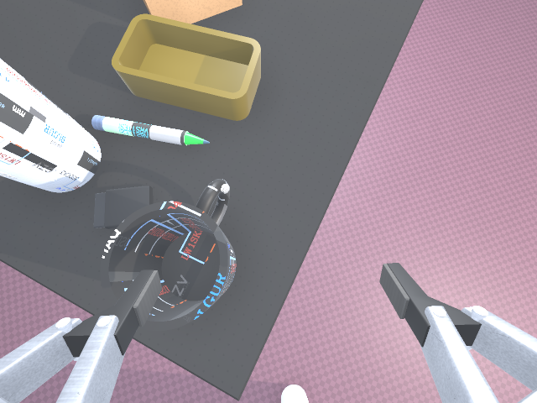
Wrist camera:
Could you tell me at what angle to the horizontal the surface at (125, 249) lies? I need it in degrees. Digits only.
88
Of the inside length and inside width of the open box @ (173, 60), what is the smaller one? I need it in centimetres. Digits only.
5.9
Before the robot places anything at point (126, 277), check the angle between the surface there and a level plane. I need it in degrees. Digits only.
88
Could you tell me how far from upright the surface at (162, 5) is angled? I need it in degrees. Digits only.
0
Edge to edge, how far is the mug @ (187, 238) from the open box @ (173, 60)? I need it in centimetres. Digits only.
8.6
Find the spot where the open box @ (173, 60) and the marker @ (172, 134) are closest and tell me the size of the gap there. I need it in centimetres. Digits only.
2.9
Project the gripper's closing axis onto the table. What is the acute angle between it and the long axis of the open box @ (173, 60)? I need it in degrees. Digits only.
16
